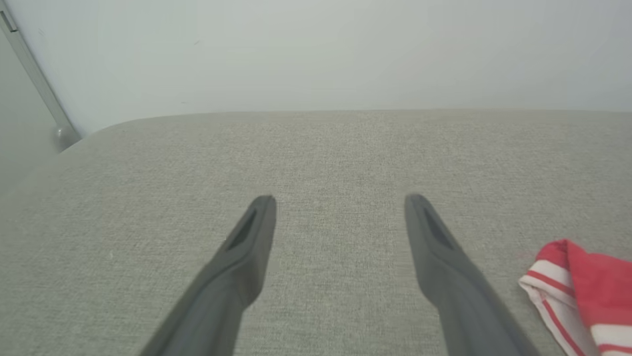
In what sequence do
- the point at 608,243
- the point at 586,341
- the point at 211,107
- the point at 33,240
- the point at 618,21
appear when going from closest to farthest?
the point at 586,341, the point at 608,243, the point at 33,240, the point at 618,21, the point at 211,107

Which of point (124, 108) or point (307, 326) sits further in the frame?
point (124, 108)

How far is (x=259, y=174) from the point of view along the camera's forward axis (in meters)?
0.305

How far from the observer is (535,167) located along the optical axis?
0.878 feet

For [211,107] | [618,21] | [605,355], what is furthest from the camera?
[211,107]

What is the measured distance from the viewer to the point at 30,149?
2.282 ft

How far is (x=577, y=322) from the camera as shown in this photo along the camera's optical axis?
0.505 feet

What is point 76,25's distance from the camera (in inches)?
25.12

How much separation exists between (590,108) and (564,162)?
420 mm

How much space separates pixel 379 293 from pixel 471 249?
7.0 cm

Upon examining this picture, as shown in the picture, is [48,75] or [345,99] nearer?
[345,99]

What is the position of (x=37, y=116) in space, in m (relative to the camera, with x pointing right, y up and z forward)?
(-0.567, 0.126, 0.709)

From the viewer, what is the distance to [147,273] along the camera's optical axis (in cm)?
22.6

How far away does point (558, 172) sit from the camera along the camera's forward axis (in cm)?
25.9

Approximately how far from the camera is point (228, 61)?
630 millimetres

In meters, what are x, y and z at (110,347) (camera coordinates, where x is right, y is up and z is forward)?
(-0.113, -0.094, 0.187)

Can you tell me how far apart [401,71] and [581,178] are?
1.282 ft

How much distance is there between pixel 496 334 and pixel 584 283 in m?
0.137

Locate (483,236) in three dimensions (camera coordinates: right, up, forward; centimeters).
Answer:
(11.5, -4.0, 21.2)

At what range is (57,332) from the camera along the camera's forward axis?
20.0 cm

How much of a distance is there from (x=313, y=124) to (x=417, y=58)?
0.933ft

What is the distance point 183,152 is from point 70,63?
0.522 meters

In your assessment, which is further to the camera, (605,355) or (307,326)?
(307,326)
